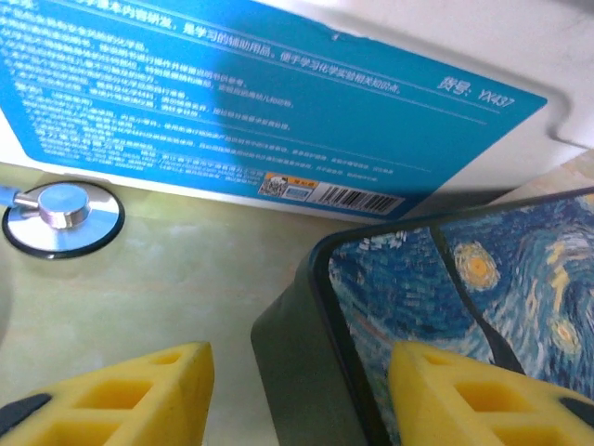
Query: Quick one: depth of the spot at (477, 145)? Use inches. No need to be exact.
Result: About 6 inches.
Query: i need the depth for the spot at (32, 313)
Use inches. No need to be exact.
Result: About 6 inches.
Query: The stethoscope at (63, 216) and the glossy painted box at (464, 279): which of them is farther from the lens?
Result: The stethoscope.
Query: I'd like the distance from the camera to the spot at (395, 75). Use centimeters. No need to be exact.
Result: About 12 centimeters.
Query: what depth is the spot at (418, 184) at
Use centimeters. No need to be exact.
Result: About 17 centimeters.
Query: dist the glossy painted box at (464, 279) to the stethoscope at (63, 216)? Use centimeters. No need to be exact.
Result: About 16 centimeters.
